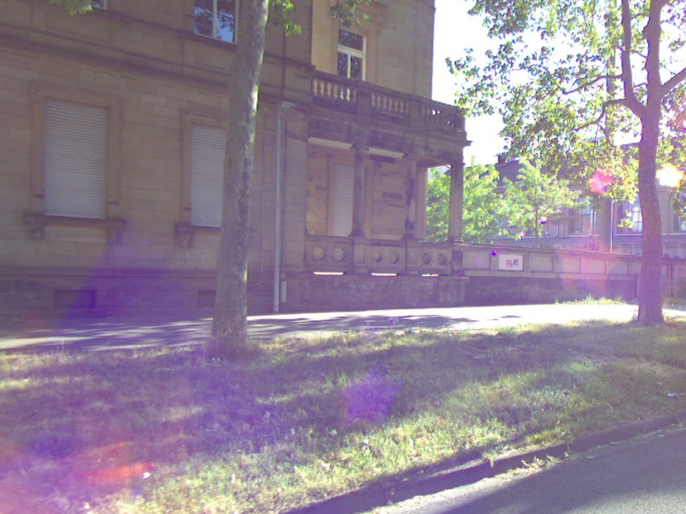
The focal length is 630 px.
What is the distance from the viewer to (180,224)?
13.5 meters

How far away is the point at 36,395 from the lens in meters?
5.95

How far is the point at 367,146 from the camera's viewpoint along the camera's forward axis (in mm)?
18413

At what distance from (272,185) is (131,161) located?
9.69 ft

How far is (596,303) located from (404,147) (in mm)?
7851

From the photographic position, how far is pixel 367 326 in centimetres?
1178

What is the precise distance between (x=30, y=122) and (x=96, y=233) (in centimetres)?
213

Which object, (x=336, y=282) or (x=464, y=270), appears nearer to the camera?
(x=336, y=282)

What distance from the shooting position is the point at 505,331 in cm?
1149

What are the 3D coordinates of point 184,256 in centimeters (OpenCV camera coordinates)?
(-319, 0, 1365)

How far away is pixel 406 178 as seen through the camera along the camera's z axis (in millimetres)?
17005

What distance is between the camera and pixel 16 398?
5980 millimetres

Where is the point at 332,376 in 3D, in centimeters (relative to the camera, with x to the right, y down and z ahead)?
(-9, 130, 720)

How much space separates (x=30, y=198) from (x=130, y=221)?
1.69m

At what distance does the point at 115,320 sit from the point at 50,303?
135cm

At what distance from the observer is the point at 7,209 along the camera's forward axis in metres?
12.1

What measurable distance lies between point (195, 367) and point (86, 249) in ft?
20.9

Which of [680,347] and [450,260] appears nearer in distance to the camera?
[680,347]

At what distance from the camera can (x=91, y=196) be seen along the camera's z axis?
1293 centimetres

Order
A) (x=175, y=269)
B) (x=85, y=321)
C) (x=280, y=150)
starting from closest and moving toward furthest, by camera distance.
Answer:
(x=85, y=321), (x=175, y=269), (x=280, y=150)

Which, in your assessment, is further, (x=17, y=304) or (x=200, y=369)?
(x=17, y=304)

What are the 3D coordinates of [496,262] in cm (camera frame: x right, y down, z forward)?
(472, 15, 1891)

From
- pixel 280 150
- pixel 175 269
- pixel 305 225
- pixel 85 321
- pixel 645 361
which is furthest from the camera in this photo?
pixel 305 225
